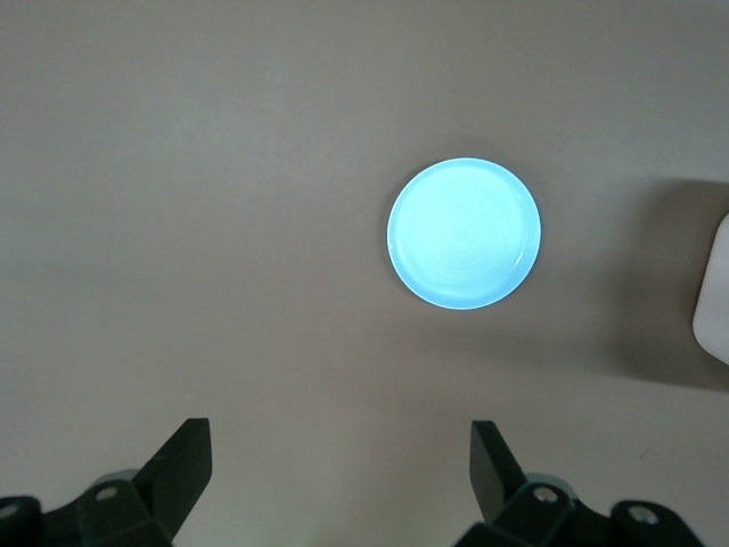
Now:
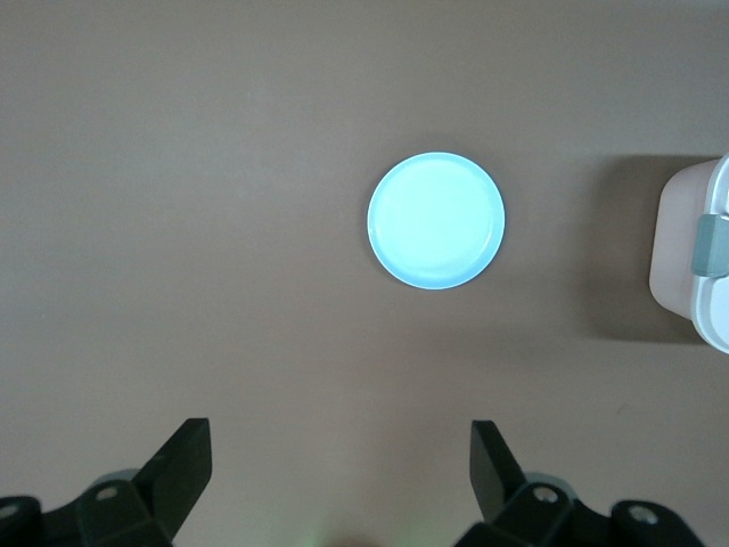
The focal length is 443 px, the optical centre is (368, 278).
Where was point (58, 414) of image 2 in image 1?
[37, 403]
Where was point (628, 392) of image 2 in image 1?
[654, 438]
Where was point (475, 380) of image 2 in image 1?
[488, 409]
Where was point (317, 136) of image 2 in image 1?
[339, 128]
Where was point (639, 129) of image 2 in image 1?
[702, 151]
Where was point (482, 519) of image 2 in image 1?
on the gripper
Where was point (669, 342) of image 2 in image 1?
[706, 389]
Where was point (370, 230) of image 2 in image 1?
[390, 238]
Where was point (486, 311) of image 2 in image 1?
[509, 337]
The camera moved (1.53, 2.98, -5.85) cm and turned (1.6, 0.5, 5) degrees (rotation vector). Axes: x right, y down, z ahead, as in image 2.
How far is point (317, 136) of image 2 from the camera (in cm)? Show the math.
Match in image 1: (339, 128)
Lens distortion: small
Without the rotation = (339, 128) rotated by (-1.6, -0.5, -5) degrees = (323, 145)
Disparity in y = 145 − 136 = 9 px, too small to triangulate
Estimated depth ≈ 61.2 cm
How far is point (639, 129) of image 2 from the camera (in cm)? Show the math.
Match in image 1: (702, 151)
Lens distortion: small
Without the rotation = (702, 151) rotated by (-1.6, -0.5, -5) degrees = (682, 137)
Disparity in x = 682 − 639 = 43 px
Pixels from centre = 682 − 368 = 314 px
Depth = (focal length × move right − pixels from centre × move ahead) / disparity = (443 × 1.53 − 314 × (-5.85)) / 43 = (677.79 − (-1836.9)) / 43 = 2514.69 / 43 = 58.5 cm
